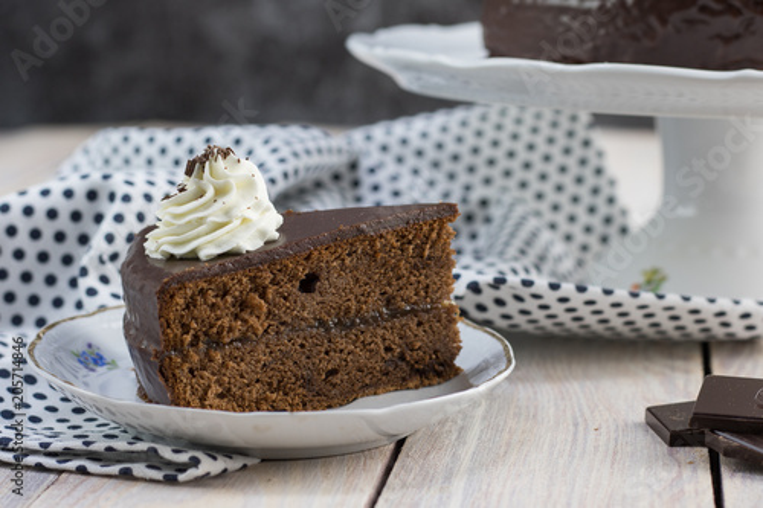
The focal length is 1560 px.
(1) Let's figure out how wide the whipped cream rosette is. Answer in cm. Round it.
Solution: My estimate is 5 centimeters.
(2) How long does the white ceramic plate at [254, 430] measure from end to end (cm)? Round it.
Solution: Roughly 16 centimeters.
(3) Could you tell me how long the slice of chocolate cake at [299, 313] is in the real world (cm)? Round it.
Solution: I'd put the slice of chocolate cake at [299, 313] at 12 centimeters.
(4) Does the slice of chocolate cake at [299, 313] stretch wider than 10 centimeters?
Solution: No.
